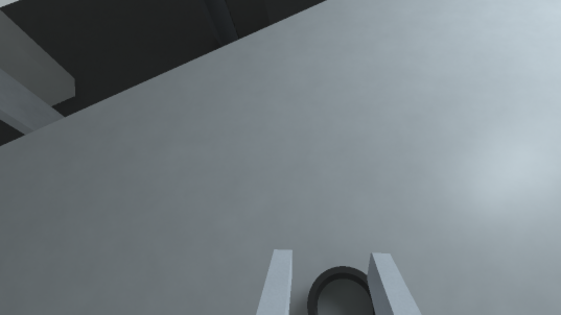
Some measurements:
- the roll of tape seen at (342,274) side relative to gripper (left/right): right
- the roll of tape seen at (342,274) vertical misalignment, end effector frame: down 0.19 metres
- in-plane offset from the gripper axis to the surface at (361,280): right 0.06 metres, then down 0.18 metres
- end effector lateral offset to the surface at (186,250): left 0.21 metres
